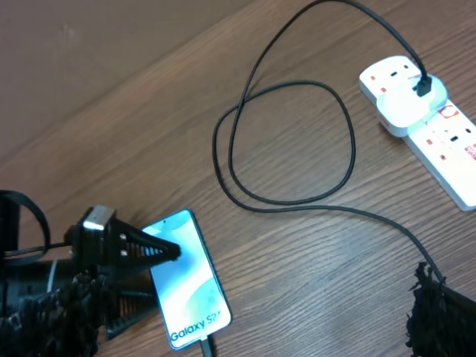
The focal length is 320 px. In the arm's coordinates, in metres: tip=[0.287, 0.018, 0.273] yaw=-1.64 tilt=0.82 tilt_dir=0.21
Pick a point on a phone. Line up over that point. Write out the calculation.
Phone: at (192, 301)
Going straight down, the gripper lands at: (335, 295)
Offset right in the image ~ -0.170 m
Offset up in the image ~ -0.010 m
Image right, in the arm's axes = (cos(yaw), sin(yaw)) = (cos(-1.64), sin(-1.64)) = (-0.069, -0.998)
Image up, in the arm's axes = (-sin(yaw), cos(yaw)) = (0.998, -0.069)
Move = offset right * image right + offset up * image up = -0.170 * (-0.069, -0.998) + (-0.010) * (0.998, -0.069) = (0.002, 0.170) m
New position = tip + move = (0.287, 0.018) + (0.002, 0.170) = (0.289, 0.188) m
Distance to move = sqrt(0.002**2 + 0.170**2) = 0.170 m
Lined up to begin with (within 0.02 m)? 0.170 >= 0.02, so no
